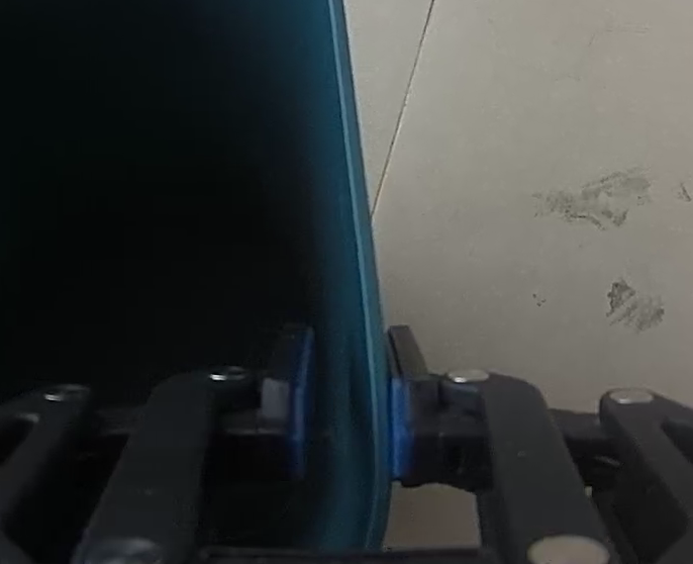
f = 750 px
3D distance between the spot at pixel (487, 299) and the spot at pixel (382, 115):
12.9 cm
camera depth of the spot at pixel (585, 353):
41.9 cm
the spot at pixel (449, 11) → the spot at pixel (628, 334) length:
23.9 cm
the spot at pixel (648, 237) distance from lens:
43.8 cm
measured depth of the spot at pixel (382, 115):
45.5 cm
